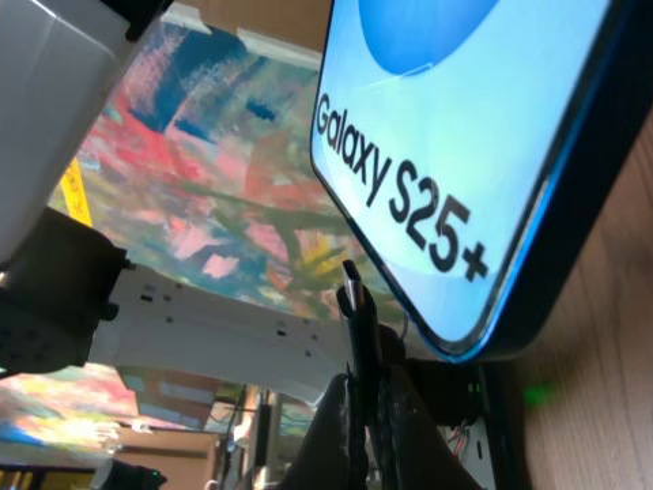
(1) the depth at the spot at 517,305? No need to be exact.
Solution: ~4 centimeters
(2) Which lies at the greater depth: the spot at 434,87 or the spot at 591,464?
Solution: the spot at 591,464
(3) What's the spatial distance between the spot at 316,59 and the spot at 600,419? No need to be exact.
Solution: ~68 centimeters
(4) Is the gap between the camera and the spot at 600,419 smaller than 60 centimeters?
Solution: yes
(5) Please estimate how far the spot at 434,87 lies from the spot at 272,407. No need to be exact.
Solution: ~148 centimeters
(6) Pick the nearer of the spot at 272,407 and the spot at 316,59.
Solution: the spot at 316,59
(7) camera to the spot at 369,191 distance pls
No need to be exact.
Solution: ~7 centimeters
